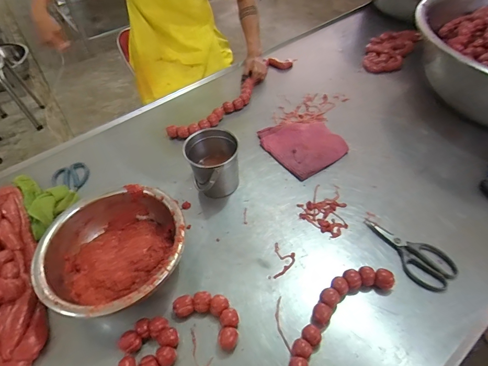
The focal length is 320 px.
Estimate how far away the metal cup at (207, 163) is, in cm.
79.6
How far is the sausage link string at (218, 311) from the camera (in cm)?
62.4
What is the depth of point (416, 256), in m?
0.686
